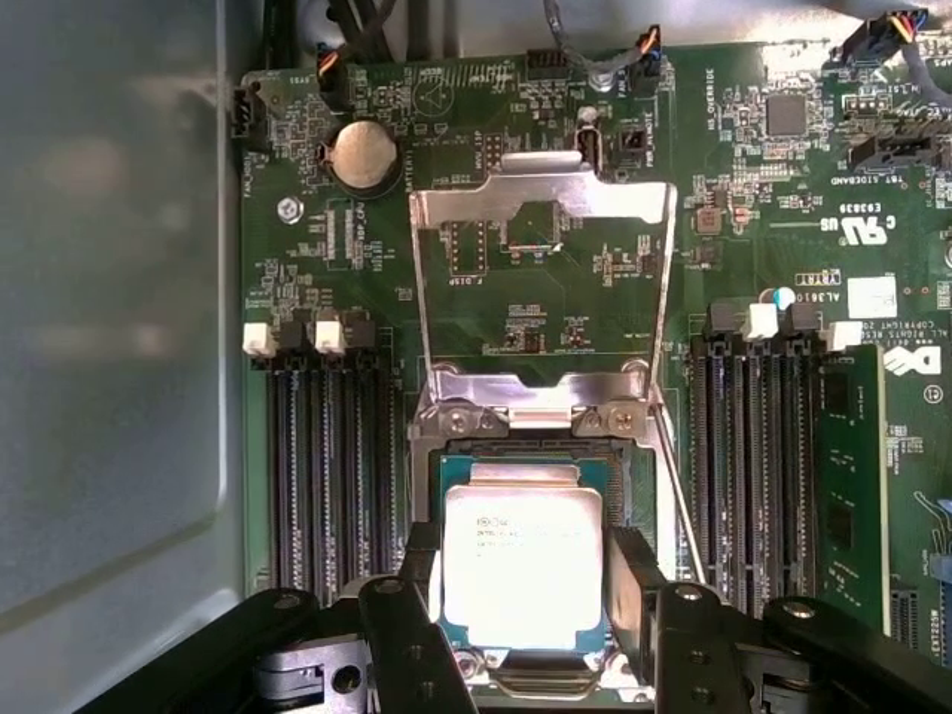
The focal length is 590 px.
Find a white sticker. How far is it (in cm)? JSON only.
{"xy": [870, 296], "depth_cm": 16.5}
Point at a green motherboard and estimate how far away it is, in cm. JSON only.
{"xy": [751, 127], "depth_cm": 16.8}
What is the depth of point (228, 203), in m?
0.175
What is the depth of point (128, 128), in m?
0.131
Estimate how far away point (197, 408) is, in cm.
15.9
